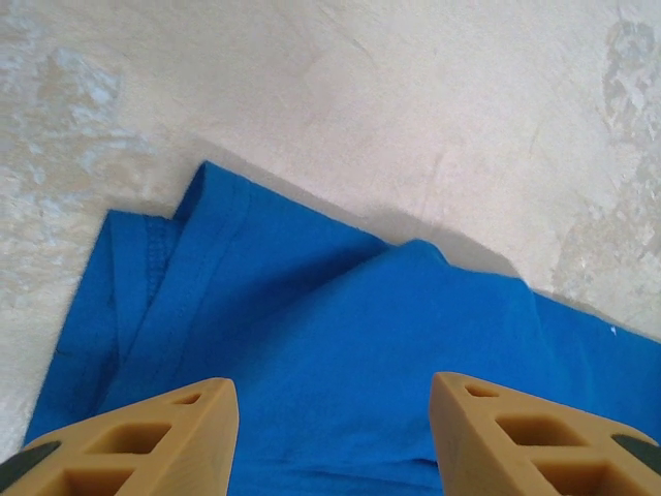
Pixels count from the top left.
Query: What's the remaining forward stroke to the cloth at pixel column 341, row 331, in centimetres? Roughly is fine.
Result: 7cm
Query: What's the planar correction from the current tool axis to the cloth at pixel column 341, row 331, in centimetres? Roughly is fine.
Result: Right 1cm, down 4cm
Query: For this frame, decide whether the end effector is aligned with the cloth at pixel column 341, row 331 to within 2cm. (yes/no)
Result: No
